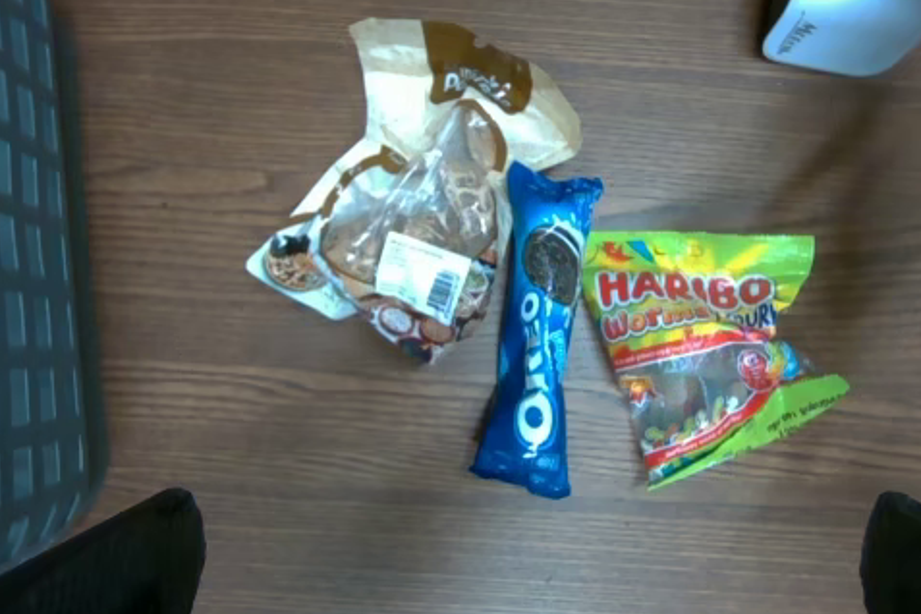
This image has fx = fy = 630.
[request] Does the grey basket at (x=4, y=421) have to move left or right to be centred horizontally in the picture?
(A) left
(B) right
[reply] B
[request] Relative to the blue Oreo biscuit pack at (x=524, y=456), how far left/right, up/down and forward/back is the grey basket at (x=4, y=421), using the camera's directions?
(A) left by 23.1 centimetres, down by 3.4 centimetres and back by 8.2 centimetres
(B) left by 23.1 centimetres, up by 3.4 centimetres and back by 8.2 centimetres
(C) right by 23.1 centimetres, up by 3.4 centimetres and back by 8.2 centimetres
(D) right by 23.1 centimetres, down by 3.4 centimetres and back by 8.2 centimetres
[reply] B
